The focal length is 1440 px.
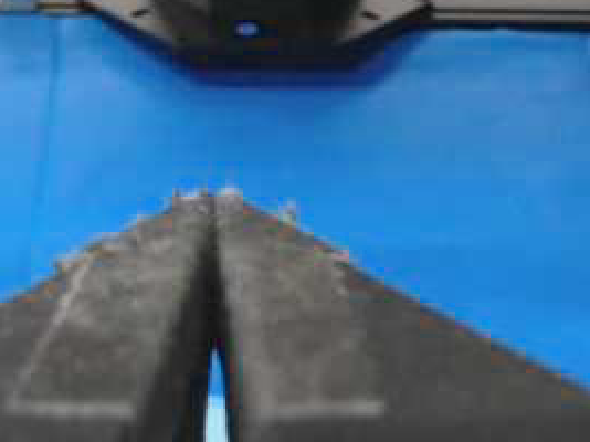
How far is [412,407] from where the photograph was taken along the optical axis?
83 mm

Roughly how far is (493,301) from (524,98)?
177mm

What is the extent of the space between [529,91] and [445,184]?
106mm

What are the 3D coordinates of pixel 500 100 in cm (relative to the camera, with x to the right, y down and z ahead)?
(10.6, -6.2, 74.3)

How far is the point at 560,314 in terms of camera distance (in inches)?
23.52

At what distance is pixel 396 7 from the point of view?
781 millimetres

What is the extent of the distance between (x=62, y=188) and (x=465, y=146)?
0.196 m

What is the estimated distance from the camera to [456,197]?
66.5 cm

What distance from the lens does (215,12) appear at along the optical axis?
2.463ft

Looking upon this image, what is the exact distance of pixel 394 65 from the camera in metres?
0.770

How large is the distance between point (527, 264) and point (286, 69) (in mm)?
196

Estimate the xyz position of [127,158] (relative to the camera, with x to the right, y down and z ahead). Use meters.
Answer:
(-0.080, -0.030, 0.680)

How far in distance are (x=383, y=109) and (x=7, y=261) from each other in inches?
8.70

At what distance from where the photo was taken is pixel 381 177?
676 mm

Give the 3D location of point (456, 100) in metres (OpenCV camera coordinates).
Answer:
(0.083, -0.062, 0.740)

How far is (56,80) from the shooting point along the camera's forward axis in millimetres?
738

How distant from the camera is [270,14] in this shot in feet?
2.455

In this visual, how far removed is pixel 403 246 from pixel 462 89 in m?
0.151
